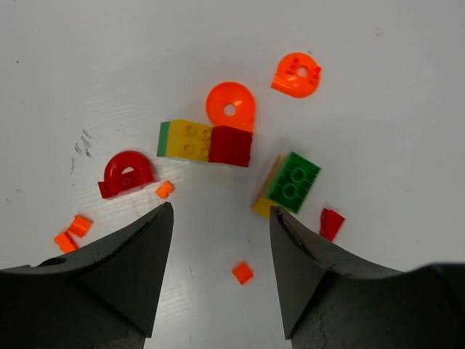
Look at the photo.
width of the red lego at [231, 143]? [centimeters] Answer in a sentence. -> I'd estimate 3.5 centimeters.
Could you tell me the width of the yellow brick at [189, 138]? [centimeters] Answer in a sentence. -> My estimate is 3.6 centimeters.
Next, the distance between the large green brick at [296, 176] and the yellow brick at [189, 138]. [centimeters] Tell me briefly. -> About 10.0 centimeters, straight-line.
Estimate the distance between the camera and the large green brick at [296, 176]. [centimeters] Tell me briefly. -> Close to 25.6 centimeters.
